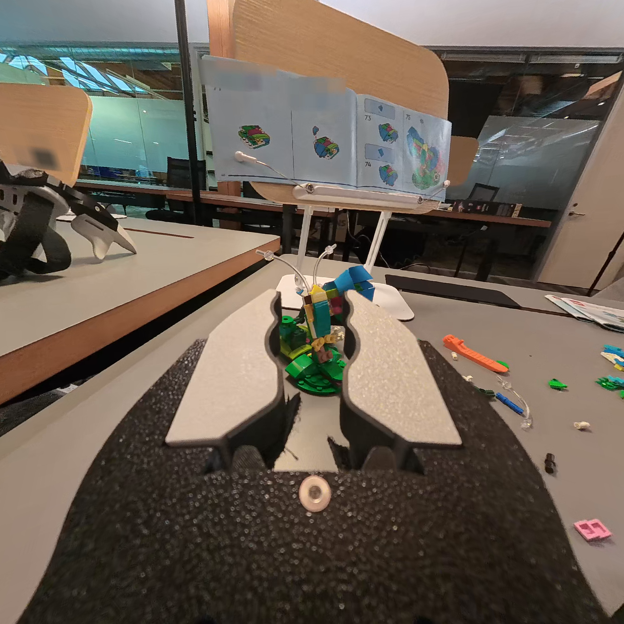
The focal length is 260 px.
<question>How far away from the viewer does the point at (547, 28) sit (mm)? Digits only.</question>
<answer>2653</answer>
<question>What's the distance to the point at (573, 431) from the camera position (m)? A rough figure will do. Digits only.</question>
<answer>0.22</answer>
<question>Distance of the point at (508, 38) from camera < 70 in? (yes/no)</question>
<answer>no</answer>
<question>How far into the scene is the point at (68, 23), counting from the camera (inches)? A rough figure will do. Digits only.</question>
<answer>133</answer>
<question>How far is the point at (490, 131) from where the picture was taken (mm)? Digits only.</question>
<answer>3138</answer>
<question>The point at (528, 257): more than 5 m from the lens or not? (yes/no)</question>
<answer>no</answer>
